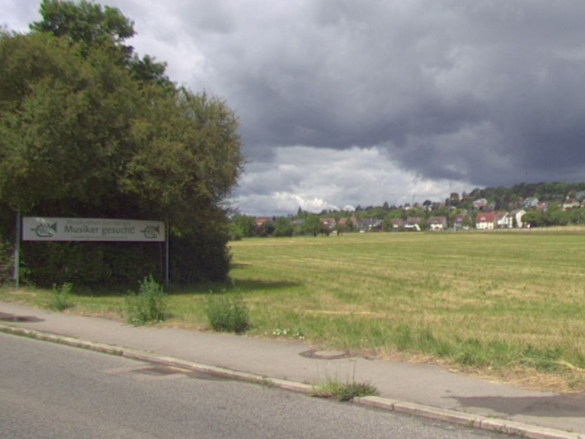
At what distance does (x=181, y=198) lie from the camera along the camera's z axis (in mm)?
24561

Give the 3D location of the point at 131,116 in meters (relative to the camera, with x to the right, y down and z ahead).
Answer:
(-5.22, -3.30, 25.25)

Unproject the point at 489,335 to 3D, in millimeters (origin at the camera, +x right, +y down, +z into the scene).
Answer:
(3133, 1784, 11406)

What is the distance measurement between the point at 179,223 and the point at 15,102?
20.2 ft

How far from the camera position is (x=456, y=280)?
32.5 m

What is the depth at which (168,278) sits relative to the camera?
89.5 ft

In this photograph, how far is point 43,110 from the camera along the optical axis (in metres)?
22.1

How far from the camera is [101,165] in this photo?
2394 centimetres

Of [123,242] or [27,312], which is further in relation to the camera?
[123,242]

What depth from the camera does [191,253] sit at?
27798 mm

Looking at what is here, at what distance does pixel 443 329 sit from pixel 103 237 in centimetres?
1545

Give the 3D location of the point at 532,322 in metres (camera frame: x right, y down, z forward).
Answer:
(4.31, 1.80, 12.80)

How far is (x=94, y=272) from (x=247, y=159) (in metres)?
6.86

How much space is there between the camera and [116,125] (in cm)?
2489

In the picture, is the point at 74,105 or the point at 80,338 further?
the point at 74,105

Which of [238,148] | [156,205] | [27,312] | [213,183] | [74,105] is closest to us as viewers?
[27,312]

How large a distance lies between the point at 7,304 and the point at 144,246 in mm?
7996

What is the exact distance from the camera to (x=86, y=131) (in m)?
23.8

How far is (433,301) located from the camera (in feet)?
72.7

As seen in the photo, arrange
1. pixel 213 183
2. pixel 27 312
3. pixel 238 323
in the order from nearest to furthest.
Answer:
1. pixel 238 323
2. pixel 27 312
3. pixel 213 183

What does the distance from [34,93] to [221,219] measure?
732 cm

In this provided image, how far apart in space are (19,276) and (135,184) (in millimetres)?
4360
